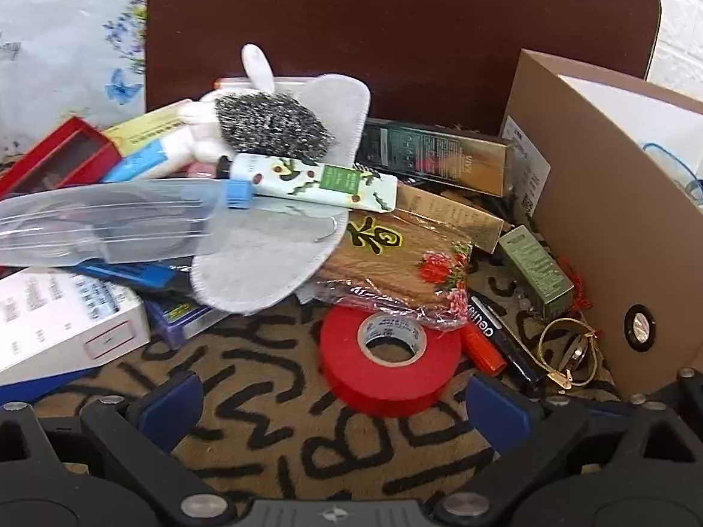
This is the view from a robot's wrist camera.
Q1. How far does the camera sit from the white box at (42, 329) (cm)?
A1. 19.1

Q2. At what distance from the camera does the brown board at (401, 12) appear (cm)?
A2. 33.0

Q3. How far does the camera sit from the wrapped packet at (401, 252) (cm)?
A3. 24.1

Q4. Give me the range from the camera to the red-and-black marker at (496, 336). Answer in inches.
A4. 9.1

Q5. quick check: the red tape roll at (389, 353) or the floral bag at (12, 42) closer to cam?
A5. red tape roll

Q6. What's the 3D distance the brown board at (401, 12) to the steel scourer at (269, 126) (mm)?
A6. 175

